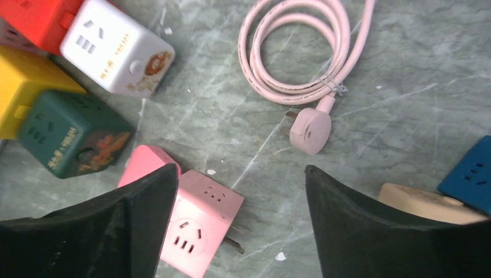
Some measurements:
Tell me if the fingertips are on the left or right side of the pink plug near (309, 132) as seen in the image. -> Left.
The yellow cube near (31, 73) is the target. Which way does the pink plug near (309, 132) have to move in the image to reach it, right or left? -> Left.
If the camera stays put, does the green cube near (76, 133) need to go right or left to end up horizontally centred? -> Right.
Which lateral side of the socket near (466, 183), as seen in the photo, are the fingertips on? -> Left.
in the photo, does the green cube near (76, 133) have to go down or up to get to the socket near (466, 183)? -> Down.
To get the pink plug near (309, 132) onto the yellow cube near (31, 73), is the required image direction down or up? -> Up.
